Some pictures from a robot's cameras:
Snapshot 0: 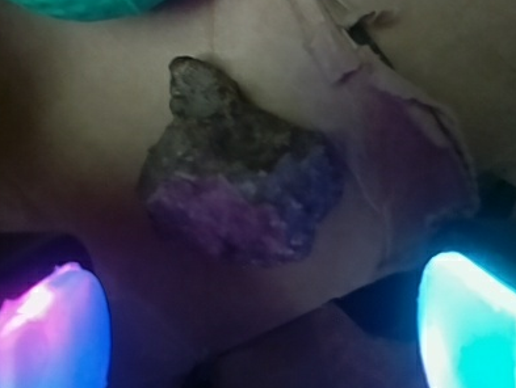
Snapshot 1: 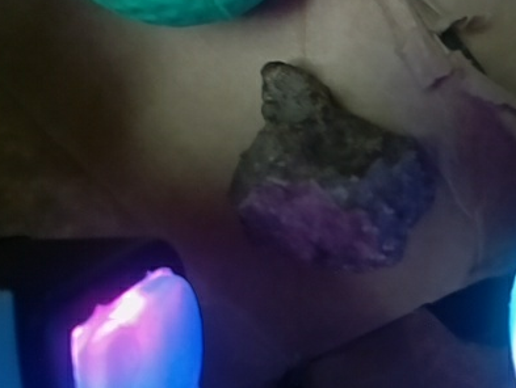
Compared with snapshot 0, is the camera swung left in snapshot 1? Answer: yes
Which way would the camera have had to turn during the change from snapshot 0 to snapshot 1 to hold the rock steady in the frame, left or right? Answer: right
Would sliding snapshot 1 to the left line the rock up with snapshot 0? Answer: yes
